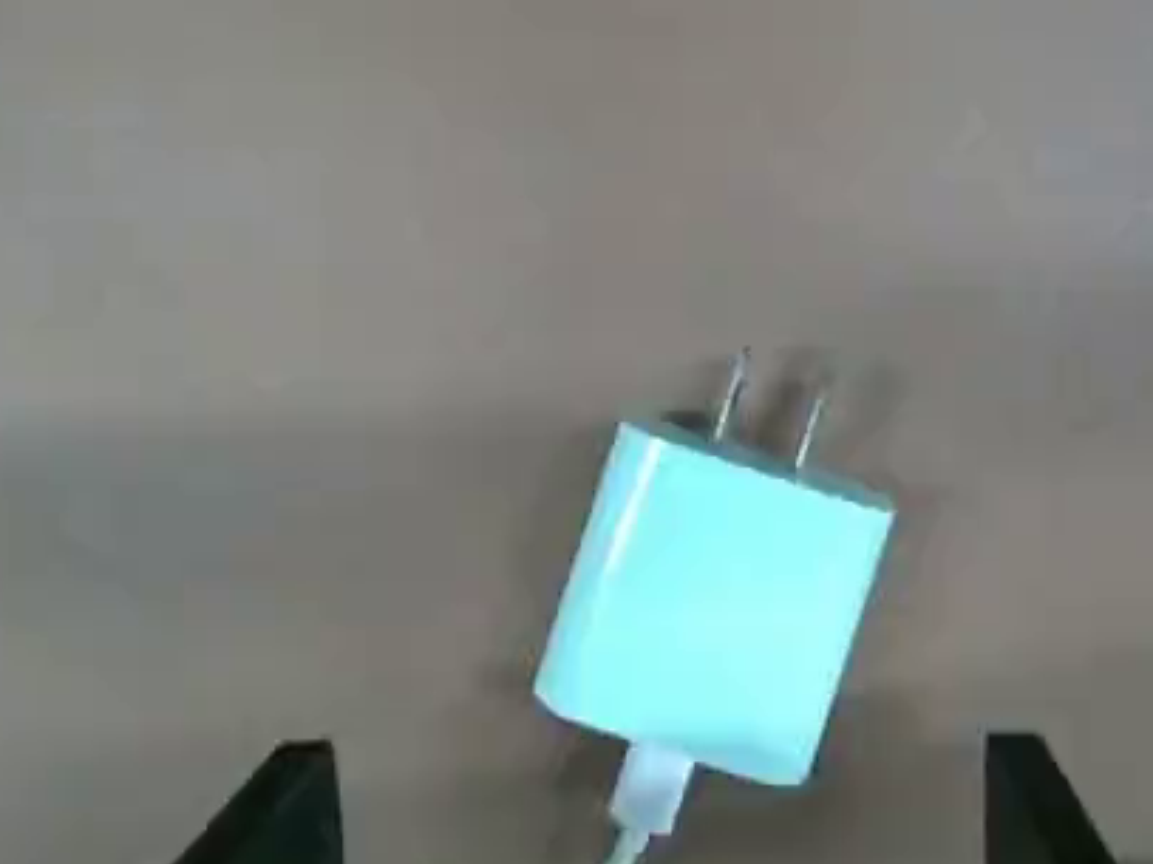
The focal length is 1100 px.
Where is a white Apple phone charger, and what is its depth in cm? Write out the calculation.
Pixel: (715, 604)
Edges: (542, 657), (814, 748)
Span in the image = √((814 − 542)² + (748 − 657)²) = 287 px
Physical span ≈ 4.0 cm
Distance from the camera = focal length × physical span / span in the image = 1100 × 4.0 / 287 = 15.3 cm
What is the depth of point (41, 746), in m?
0.184
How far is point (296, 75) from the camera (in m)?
0.179
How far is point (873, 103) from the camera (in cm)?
17.8
